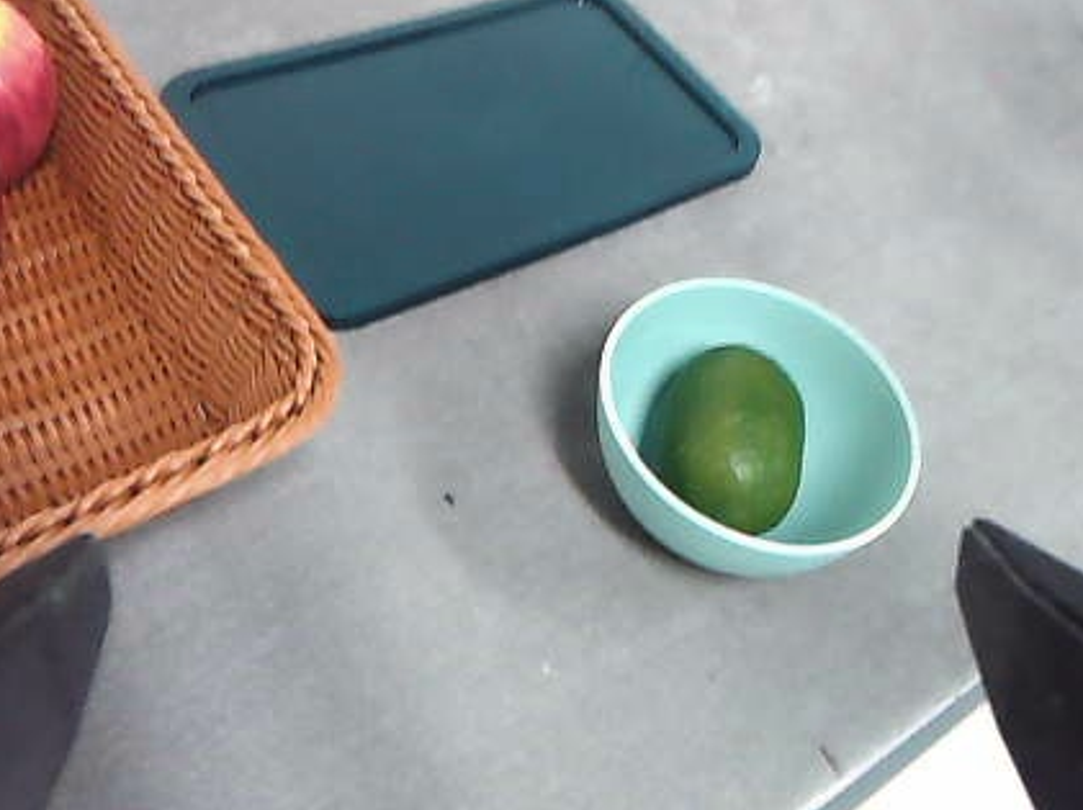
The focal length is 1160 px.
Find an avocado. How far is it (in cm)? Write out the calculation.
Pixel: (721, 443)
Edges: (657, 402), (801, 463)
Apparent size = sqrt((801 - 657)^2 + (463 - 402)^2) = 156 px
Physical size ≈ 5.9 cm
Distance from the camera = focal length * physical size / apparent size = 1160 * 5.9 / 156 = 43.9 cm
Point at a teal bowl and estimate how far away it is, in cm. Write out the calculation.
Pixel: (860, 469)
Edges: (600, 426), (917, 426)
Apparent size = 917 - 600 = 317 px
Physical size ≈ 12.1 cm
Distance from the camera = focal length * physical size / apparent size = 1160 * 12.1 / 317 = 44.3 cm
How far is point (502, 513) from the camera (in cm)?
43.3
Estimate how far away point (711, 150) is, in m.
0.589
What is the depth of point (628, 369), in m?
0.454
